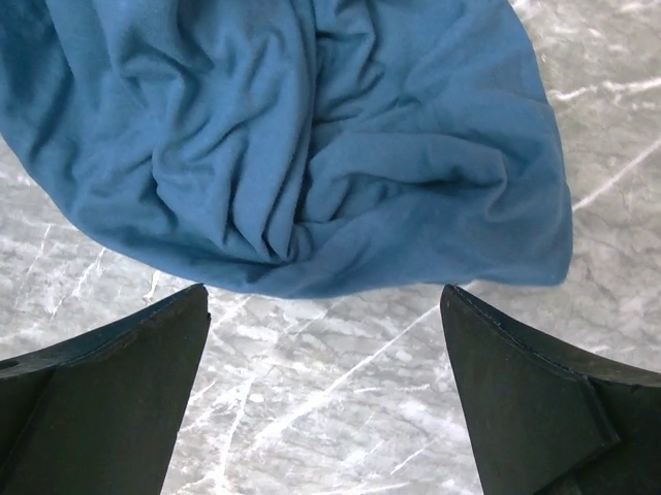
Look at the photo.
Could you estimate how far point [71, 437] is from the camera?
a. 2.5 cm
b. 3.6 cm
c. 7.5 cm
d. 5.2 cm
c. 7.5 cm
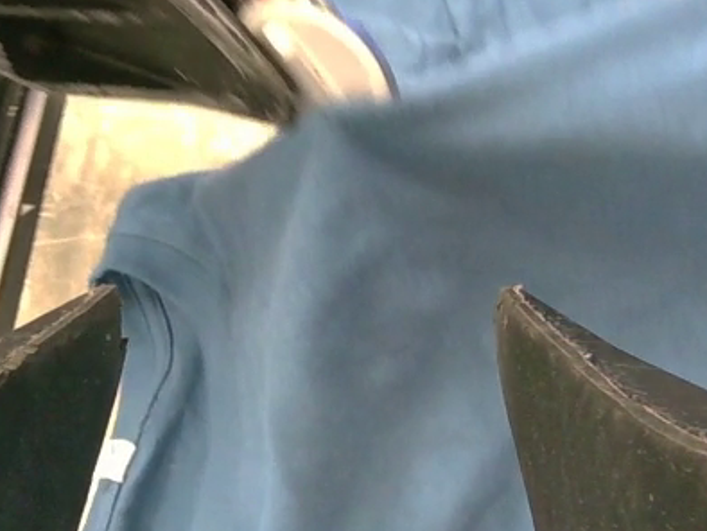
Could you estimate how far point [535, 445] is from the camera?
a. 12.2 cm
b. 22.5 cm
a. 12.2 cm
